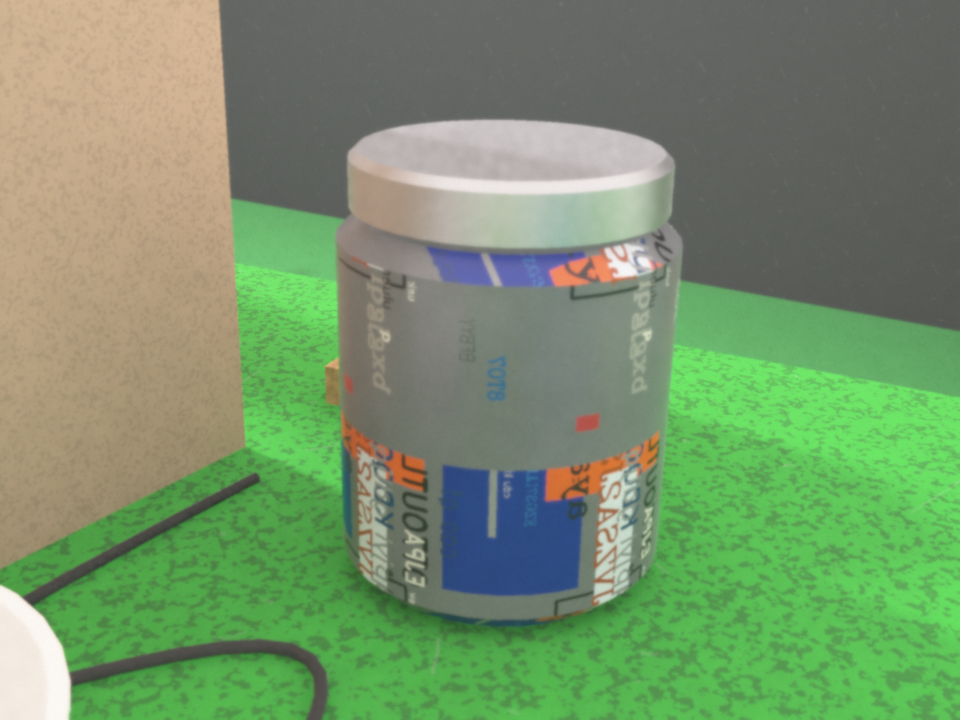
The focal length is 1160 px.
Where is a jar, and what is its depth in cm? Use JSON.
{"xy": [505, 364], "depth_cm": 23.6}
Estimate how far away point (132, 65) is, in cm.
28.5
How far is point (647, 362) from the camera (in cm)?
25.1
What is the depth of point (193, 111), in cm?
30.5
